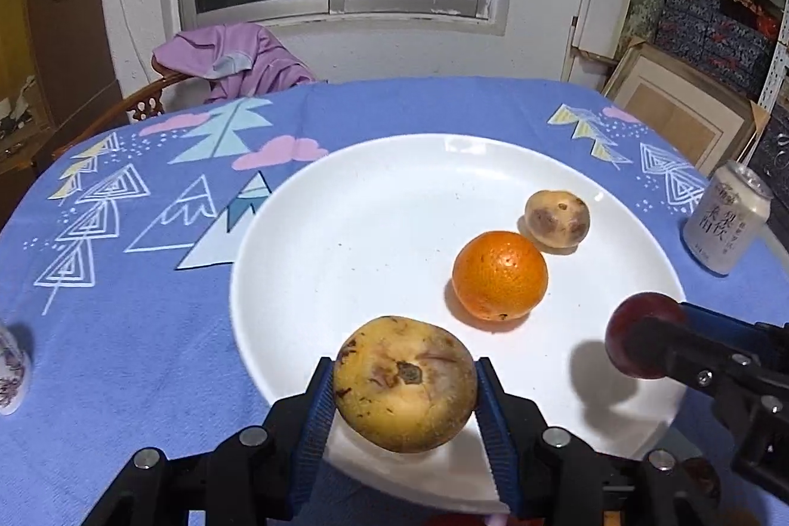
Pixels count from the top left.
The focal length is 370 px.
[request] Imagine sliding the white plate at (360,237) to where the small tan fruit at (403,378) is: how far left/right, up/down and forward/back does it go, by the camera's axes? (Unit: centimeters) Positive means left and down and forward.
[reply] (-2.7, +5.2, -12.9)
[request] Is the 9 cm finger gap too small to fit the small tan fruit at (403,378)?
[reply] No
